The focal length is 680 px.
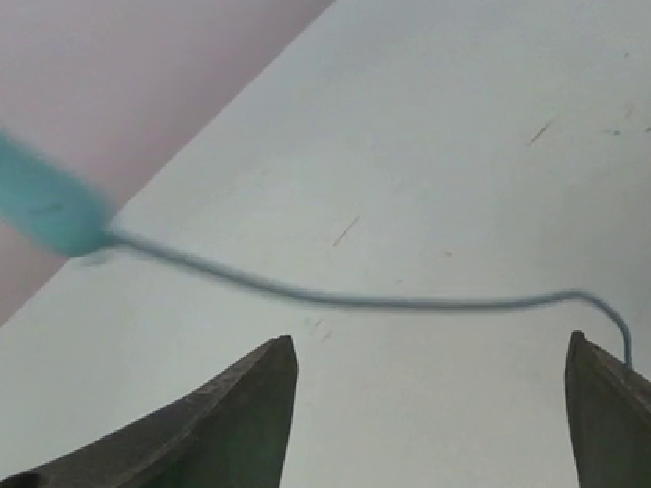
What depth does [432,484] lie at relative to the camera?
311 millimetres

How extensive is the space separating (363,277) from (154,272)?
0.638ft

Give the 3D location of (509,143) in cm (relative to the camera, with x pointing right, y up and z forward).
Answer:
(11.9, 6.5, 42.8)

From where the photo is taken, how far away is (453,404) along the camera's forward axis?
332 millimetres

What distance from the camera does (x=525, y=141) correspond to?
1.381ft

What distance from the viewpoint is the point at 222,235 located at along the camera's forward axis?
52.6 cm

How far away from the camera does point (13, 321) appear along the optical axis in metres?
0.605

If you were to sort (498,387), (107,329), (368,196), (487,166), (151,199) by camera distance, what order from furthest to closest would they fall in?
1. (151,199)
2. (107,329)
3. (368,196)
4. (487,166)
5. (498,387)

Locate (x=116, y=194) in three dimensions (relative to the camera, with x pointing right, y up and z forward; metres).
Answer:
(-0.195, 0.046, 0.685)

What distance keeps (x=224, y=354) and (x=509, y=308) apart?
19.0 centimetres

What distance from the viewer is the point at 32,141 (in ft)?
2.069

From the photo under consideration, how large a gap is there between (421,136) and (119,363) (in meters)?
0.265

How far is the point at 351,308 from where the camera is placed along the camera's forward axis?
410 mm

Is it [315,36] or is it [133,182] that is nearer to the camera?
[315,36]

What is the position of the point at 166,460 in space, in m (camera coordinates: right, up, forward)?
(-0.019, -0.027, 0.085)

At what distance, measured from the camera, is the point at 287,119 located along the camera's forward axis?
58.3 cm

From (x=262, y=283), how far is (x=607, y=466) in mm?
374

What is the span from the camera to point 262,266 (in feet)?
1.573

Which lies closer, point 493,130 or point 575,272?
point 575,272

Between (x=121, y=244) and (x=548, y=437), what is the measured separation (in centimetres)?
40.9

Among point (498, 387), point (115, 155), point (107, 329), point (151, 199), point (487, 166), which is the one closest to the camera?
point (498, 387)

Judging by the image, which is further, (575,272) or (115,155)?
(115,155)

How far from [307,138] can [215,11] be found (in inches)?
8.02
